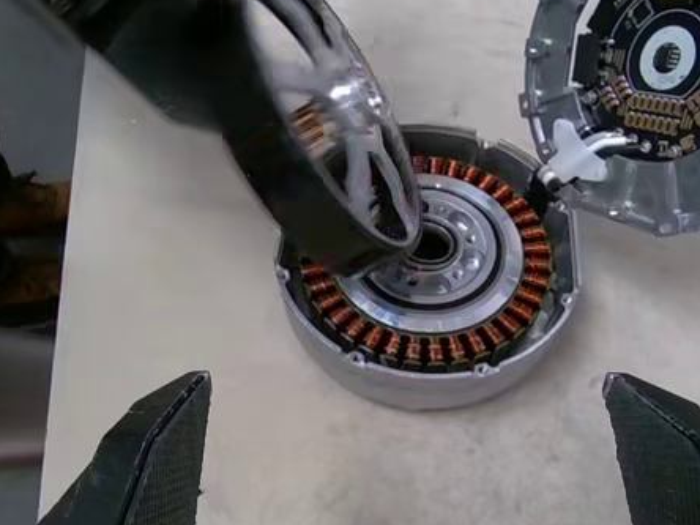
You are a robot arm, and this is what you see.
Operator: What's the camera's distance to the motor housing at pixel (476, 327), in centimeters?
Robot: 17.0
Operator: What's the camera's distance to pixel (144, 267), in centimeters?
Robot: 21.4
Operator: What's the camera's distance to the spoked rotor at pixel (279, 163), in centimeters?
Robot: 13.0
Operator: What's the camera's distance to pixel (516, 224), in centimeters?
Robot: 18.8
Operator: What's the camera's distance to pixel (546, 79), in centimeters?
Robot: 18.6
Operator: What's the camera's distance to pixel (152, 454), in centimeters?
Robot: 7.8
